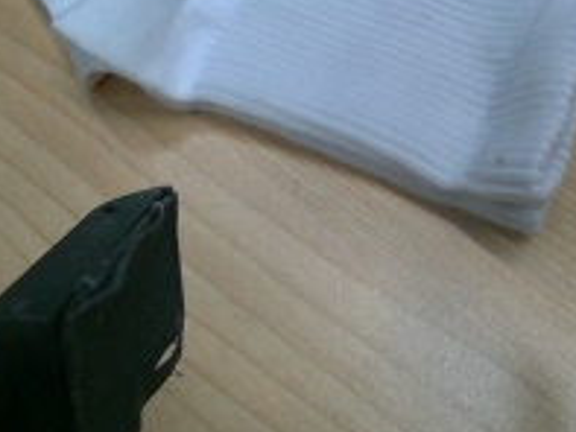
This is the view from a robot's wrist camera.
[request] Can you tell if the spot at pixel <95, 42> is more than 0.4 meters away from the camera?
[reply] no
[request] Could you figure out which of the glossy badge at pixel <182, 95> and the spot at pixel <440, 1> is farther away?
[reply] not in frame
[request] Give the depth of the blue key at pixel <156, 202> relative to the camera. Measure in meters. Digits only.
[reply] not visible
[request] How far is the spot at pixel <568, 310> from me, looking through this camera? Measure in meters. Digits only.
[reply] 0.143
[request] Give me the direct distance from the spot at pixel <448, 147> to the cuff at pixel <533, 112>. Measure in meters. Digits only.
[reply] 0.023
